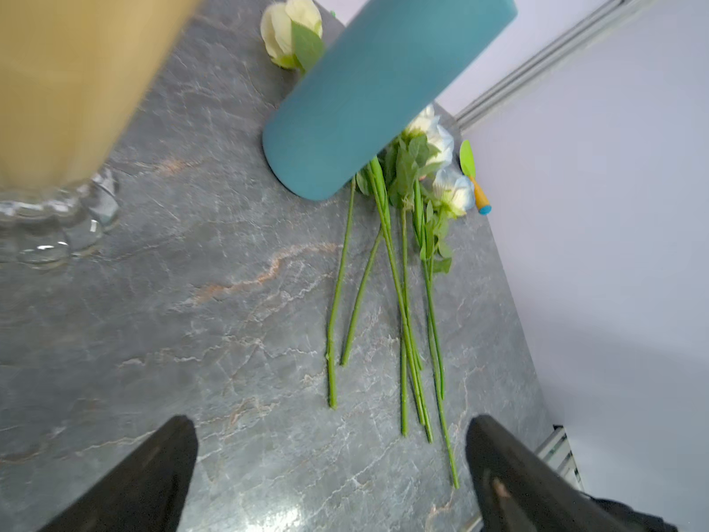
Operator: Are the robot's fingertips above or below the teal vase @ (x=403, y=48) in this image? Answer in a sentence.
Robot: The robot's fingertips appear below the teal vase @ (x=403, y=48) in the image.
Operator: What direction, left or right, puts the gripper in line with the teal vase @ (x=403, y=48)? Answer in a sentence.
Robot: The lateral correction needed for the teal vase @ (x=403, y=48) is to the right.
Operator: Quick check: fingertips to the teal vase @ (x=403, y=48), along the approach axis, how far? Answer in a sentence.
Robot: In the pointing direction, the distance still to close between the jaws and the teal vase @ (x=403, y=48) is 17.9 cm.
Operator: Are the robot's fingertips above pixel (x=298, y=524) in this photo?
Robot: Yes.
